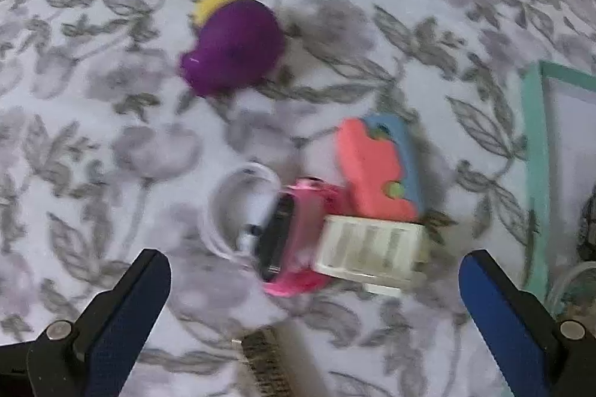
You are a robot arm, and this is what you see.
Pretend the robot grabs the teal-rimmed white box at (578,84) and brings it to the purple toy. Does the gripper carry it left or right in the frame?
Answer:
Left.
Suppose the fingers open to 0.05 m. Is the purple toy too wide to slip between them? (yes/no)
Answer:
Yes.
